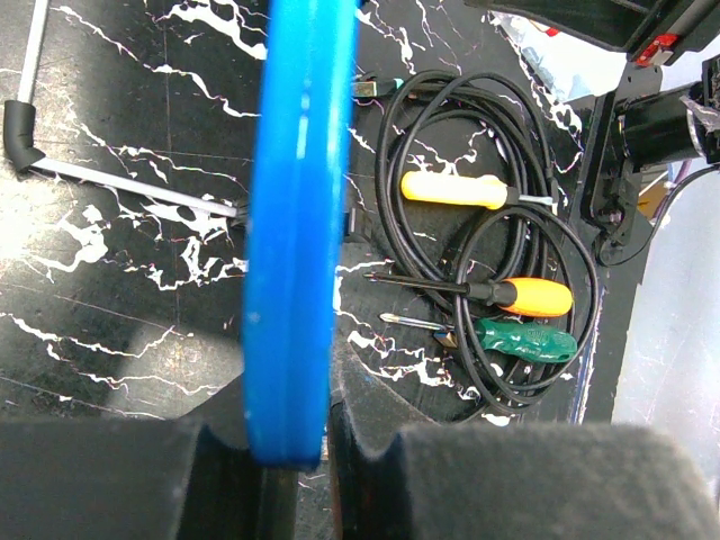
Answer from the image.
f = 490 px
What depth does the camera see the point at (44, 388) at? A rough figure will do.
About 19 cm
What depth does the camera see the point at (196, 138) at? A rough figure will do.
About 23 cm
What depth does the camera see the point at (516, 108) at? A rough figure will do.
About 38 cm
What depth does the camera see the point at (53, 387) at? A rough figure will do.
About 19 cm
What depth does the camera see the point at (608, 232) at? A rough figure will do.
About 45 cm
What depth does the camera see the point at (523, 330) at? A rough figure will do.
About 34 cm
